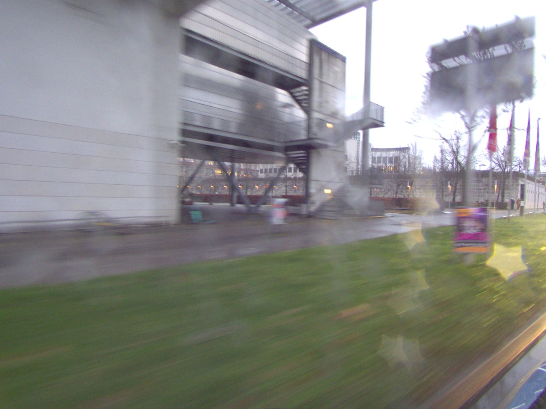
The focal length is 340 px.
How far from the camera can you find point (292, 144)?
1965 centimetres

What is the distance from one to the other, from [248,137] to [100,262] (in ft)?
39.2

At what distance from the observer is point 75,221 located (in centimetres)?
1151

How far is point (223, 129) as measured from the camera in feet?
54.1

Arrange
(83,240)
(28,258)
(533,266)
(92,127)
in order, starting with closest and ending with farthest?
(533,266)
(28,258)
(83,240)
(92,127)

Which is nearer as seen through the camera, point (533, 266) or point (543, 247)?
point (533, 266)

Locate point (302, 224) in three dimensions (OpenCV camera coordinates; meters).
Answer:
(1.34, 0.88, 15.44)

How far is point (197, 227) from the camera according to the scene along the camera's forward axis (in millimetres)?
13162

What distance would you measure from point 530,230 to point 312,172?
1108 cm

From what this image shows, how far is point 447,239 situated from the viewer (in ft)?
34.1

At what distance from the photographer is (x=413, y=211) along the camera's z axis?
28.4 m

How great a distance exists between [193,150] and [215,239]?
43.0 feet

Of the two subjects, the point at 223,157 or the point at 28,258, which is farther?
the point at 223,157

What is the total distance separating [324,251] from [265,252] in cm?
134

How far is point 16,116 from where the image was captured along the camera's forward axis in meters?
10.4

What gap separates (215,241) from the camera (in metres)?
9.76

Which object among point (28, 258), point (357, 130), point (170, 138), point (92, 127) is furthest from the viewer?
point (357, 130)

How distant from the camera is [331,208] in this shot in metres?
22.2

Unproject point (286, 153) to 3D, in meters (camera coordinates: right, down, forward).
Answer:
(0.93, -3.26, 22.37)

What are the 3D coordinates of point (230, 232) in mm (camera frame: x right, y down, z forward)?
(-1492, 948, 11869)

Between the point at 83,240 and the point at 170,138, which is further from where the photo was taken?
the point at 170,138

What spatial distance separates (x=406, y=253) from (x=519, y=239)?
227 inches

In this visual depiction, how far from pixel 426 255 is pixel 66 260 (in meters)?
7.51
